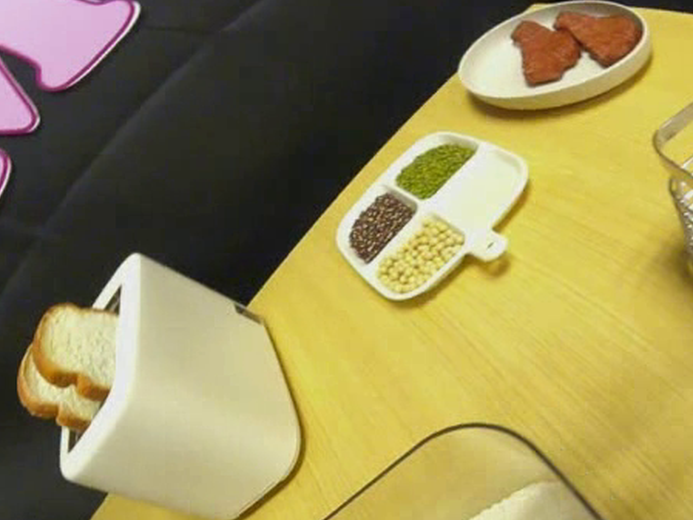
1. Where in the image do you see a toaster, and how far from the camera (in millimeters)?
(181, 405), 287 millimeters
